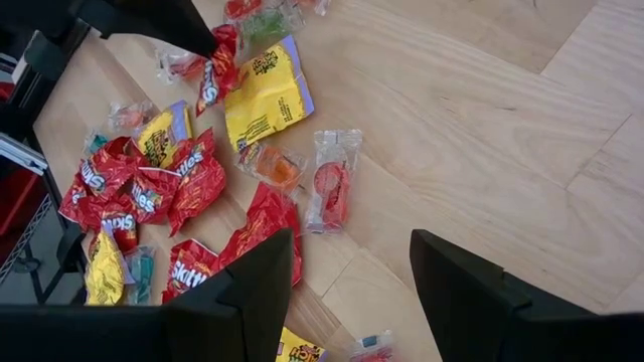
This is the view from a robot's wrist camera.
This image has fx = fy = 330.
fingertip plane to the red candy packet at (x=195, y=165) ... 17.4 cm
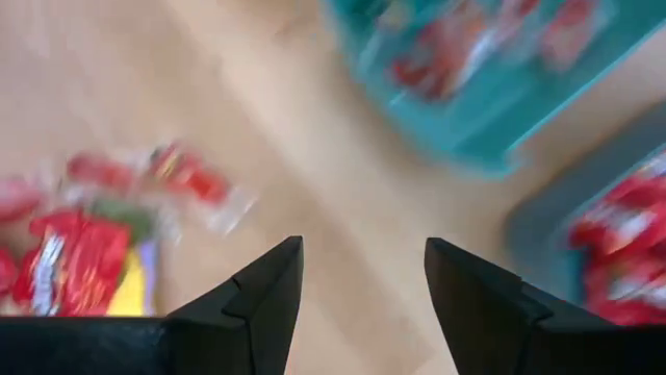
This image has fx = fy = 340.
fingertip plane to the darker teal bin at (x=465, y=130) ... 13.4 cm
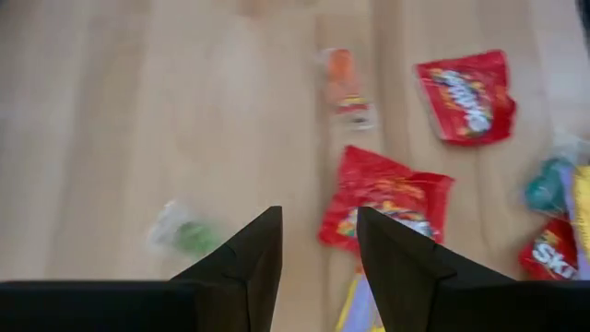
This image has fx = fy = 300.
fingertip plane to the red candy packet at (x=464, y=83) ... 14.0 cm
